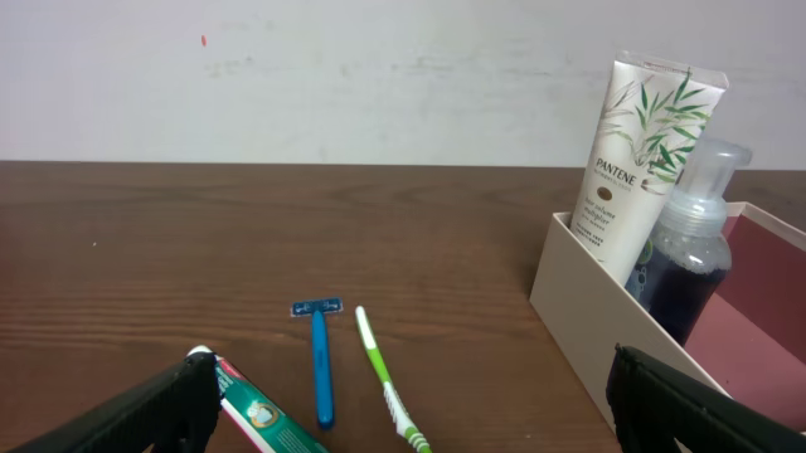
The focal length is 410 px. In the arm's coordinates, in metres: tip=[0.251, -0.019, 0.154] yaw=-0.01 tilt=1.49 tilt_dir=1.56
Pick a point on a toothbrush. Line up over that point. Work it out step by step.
Toothbrush: pixel (407, 429)
Going straight down, the gripper lands: below the picture
Gap right in the picture ~ 0.012 m
Gap up in the picture ~ 0.085 m
Picture right, in the arm's axes = (cos(yaw), sin(yaw)) = (cos(-0.01), sin(-0.01)) = (1.000, -0.010)
Picture up, in the arm's axes = (-sin(yaw), cos(yaw)) = (0.010, 1.000)
Move = gap right * picture right + gap up * picture up = 0.012 * (1.000, -0.010) + 0.085 * (0.010, 1.000) = (0.013, 0.085) m
New position = tip + move = (0.251, -0.019) + (0.013, 0.085) = (0.264, 0.066) m
Distance to move = sqrt(0.013**2 + 0.085**2) = 0.086 m
Lined up before the move (within 0.02 m)? 0.086 >= 0.02, so no
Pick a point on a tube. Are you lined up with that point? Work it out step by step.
Tube: pixel (664, 93)
Going straight down, the gripper lands: below the picture
Gap right in the picture ~ 0.146 m
Gap up in the picture ~ 0.176 m
Picture right, in the arm's axes = (cos(yaw), sin(yaw)) = (cos(-0.01), sin(-0.01)) = (1.000, -0.010)
Picture up, in the arm's axes = (-sin(yaw), cos(yaw)) = (0.010, 1.000)
Move = gap right * picture right + gap up * picture up = 0.146 * (1.000, -0.010) + 0.176 * (0.010, 1.000) = (0.148, 0.175) m
New position = tip + move = (0.251, -0.019) + (0.148, 0.175) = (0.399, 0.156) m
Distance to move = sqrt(0.148**2 + 0.175**2) = 0.229 m
Lined up (within 0.02 m)? 0.229 >= 0.02, so no
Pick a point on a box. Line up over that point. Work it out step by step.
Box: pixel (743, 356)
Going straight down, the gripper lands: below the picture
Gap right in the picture ~ 0.280 m
Gap up in the picture ~ 0.161 m
Picture right, in the arm's axes = (cos(yaw), sin(yaw)) = (cos(-0.01), sin(-0.01)) = (1.000, -0.010)
Picture up, in the arm's axes = (-sin(yaw), cos(yaw)) = (0.010, 1.000)
Move = gap right * picture right + gap up * picture up = 0.280 * (1.000, -0.010) + 0.161 * (0.010, 1.000) = (0.282, 0.158) m
New position = tip + move = (0.251, -0.019) + (0.282, 0.158) = (0.533, 0.139) m
Distance to move = sqrt(0.282**2 + 0.158**2) = 0.323 m
Lined up before the move (within 0.02 m)? 0.323 >= 0.02, so no
